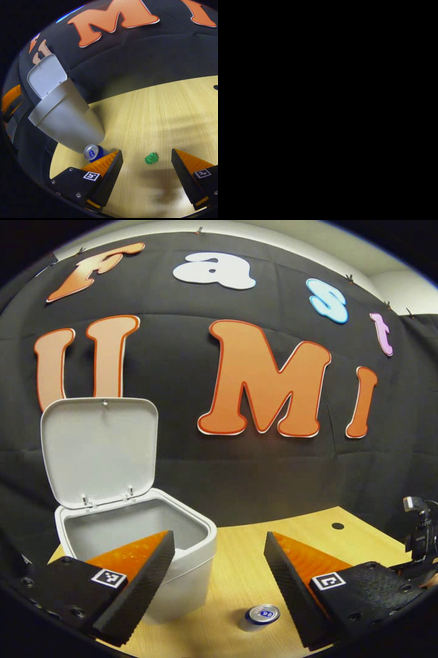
> Measure the desktop at pixel (197, 121) to the crumpled paper at pixel (151, 158), straight line. Roughly is fine.
21 centimeters
> Measure the spot at (182, 97) to the spot at (132, 169), straight line. Roughly is fine.
38 centimeters
> Measure the spot at (174, 155) to the spot at (208, 77), straight line. Roughly is fine.
57 centimeters
> Measure the spot at (112, 145) to the spot at (201, 146), straight line. Roughly is fine.
32 centimeters
> Camera distance of the desktop at pixel (197, 121)? Roughly is fine.
22 centimeters
> Answer this for the image: the crumpled paper at pixel (151, 158) closer to the camera than the spot at (182, 97)?
yes
> Depth order question: does the spot at (132, 169) come after the spot at (174, 155) going away from the camera?
yes
> How far into the scene is the spot at (208, 77), counting from the camera? Roughly is fine.
30 centimeters
